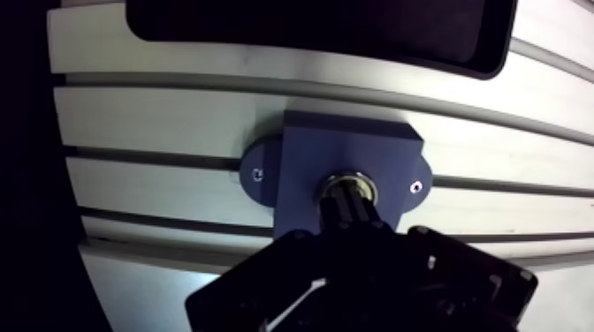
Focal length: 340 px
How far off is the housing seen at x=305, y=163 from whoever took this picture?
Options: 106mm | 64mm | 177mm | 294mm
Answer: 177mm
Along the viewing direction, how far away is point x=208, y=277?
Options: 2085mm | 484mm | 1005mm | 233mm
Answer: 233mm
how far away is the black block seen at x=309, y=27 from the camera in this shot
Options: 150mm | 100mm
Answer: 150mm
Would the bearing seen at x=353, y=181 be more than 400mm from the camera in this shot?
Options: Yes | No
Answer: No
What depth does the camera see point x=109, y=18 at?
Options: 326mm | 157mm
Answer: 157mm
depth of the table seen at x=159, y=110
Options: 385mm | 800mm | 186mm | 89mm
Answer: 186mm
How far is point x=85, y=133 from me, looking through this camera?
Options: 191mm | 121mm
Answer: 191mm
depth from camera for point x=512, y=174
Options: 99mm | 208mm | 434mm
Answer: 208mm
